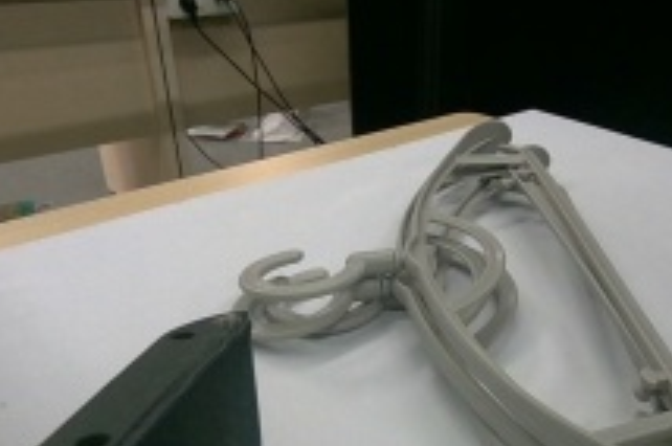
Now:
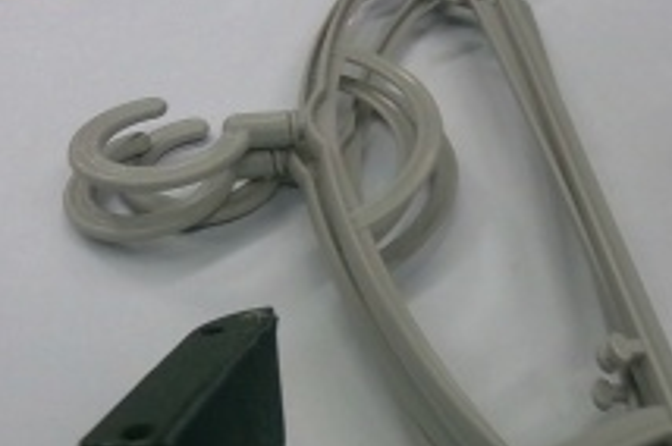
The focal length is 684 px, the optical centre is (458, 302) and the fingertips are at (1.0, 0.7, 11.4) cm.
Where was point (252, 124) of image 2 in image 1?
[367, 258]
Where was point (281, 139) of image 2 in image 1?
[386, 269]
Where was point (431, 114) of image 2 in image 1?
[496, 248]
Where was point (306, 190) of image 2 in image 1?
[406, 300]
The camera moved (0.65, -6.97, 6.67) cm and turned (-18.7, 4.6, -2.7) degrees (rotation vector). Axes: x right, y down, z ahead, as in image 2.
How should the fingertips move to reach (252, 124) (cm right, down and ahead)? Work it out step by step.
Same point in image 1: (367, 258)
Lens distortion: small
Without the rotation = (367, 258) rotated by (18.7, -4.6, 2.7) degrees = (308, 12)
Shift in y = 12 - 124 = -112 px
Pixels from centre = 12 - 302 = -290 px
Depth = (focal length * move down - pixels from centre * move ahead) / shift = (684 * (-6.97) - (-290) * 6.67) / (-112) = (-4767.48 - (-1934.3)) / (-112) = -2833.18 / (-112) = 25.3 cm
Right of the camera = (x - centre x) * depth / focal length = (252 - 458) * 25.3 / 684 = -7.6 cm
Down from the camera = (y - centre y) * depth / focal length = (124 - 302) * 25.3 / 684 = -6.6 cm
From the fingertips = (right, down, depth) - fingertips = (-7.6, -6.6, 25.3) - (1.0, 0.7, 11.4) = (-8.6, -7.3, 13.9) cm
Between the fingers? no
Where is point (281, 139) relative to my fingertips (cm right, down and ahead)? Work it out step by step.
Same point in image 1: (386, 269)
Lens distortion: small
Without the rotation = (386, 269) rotated by (18.7, -4.6, 2.7) degrees = (329, 26)
Shift in y = 26 - 139 = -113 px
Pixels from centre = 26 - 302 = -276 px
Depth = (focal length * move down - pixels from centre * move ahead) / shift = (684 * (-6.97) - (-276) * 6.67) / (-113) = (-4767.48 - (-1840.92)) / (-113) = -2926.56 / (-113) = 25.9 cm
Right of the camera = (x - centre x) * depth / focal length = (281 - 458) * 25.9 / 684 = -6.7 cm
Down from the camera = (y - centre y) * depth / focal length = (139 - 302) * 25.9 / 684 = -6.2 cm
From the fingertips = (right, down, depth) - fingertips = (-6.7, -6.2, 25.9) - (1.0, 0.7, 11.4) = (-7.7, -6.9, 14.5) cm
Between the fingers? no
